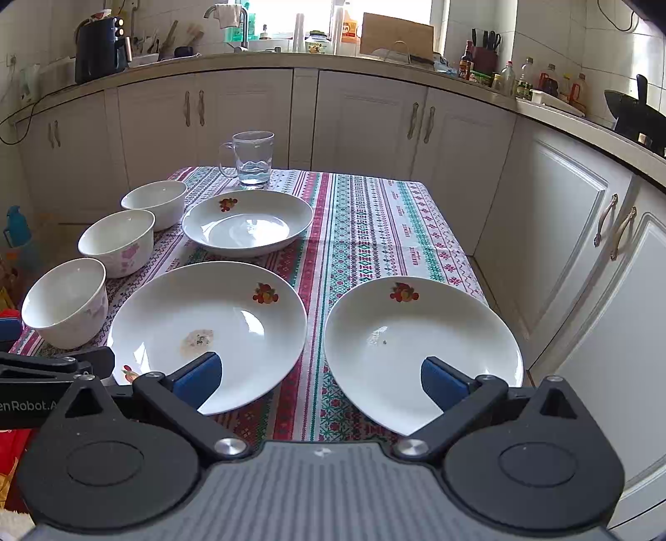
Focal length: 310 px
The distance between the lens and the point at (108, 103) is 904 mm.
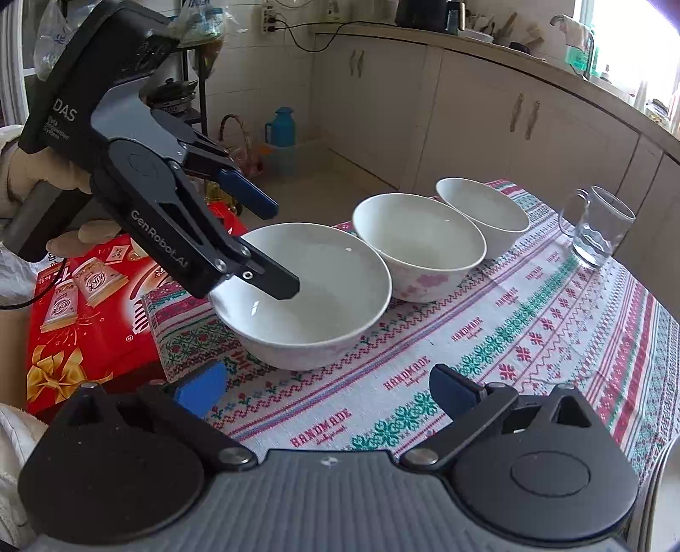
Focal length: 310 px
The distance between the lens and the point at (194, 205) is 141 mm.
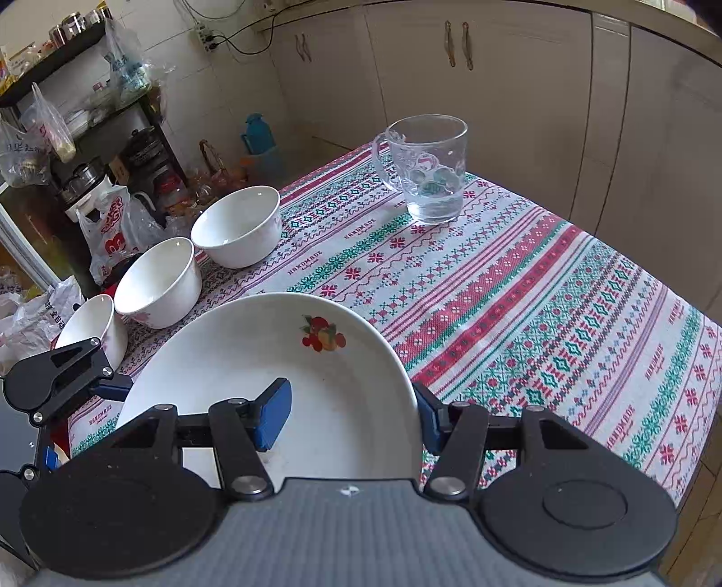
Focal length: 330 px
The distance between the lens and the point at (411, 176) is 301 mm.
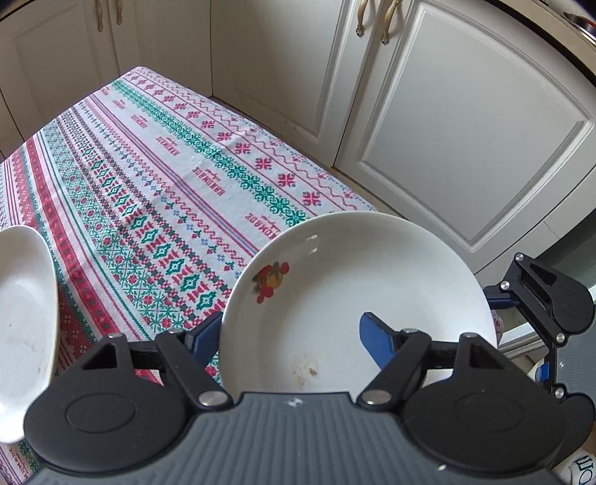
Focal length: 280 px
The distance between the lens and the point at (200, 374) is 70 mm.
